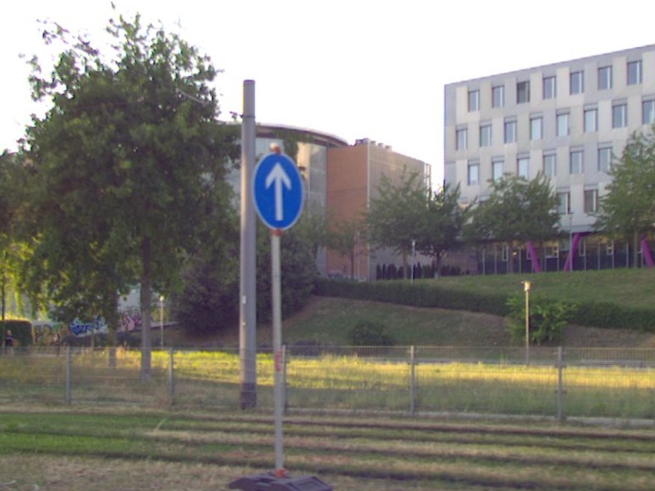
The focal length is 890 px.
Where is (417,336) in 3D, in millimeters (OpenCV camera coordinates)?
(6216, 6141, 61525)

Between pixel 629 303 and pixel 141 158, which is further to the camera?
pixel 629 303

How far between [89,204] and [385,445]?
14121mm

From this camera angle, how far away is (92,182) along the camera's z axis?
73.6 ft

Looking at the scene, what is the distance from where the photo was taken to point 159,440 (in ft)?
40.2

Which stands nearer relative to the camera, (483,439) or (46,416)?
(483,439)

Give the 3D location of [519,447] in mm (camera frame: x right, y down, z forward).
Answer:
(2436, 2490, 11195)

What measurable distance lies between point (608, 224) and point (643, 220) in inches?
144

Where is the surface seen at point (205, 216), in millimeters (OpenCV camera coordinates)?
(-3369, -754, 24666)

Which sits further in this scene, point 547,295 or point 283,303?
point 283,303

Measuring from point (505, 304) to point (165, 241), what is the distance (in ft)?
121

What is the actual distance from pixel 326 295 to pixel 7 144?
43970mm

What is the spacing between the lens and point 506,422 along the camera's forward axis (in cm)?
1460

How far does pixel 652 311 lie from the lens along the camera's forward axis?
51.3 m

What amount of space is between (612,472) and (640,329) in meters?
45.6

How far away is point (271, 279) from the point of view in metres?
69.8

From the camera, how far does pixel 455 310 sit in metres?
62.7

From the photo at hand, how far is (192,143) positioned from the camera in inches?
955

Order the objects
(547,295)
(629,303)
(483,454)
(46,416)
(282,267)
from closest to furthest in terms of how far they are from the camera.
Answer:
(483,454) → (46,416) → (629,303) → (547,295) → (282,267)

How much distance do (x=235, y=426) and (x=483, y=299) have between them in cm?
4790

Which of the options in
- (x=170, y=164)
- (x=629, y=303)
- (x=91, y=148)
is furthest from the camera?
(x=629, y=303)

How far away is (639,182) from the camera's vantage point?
68143 mm

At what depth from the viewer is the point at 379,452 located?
10.6m
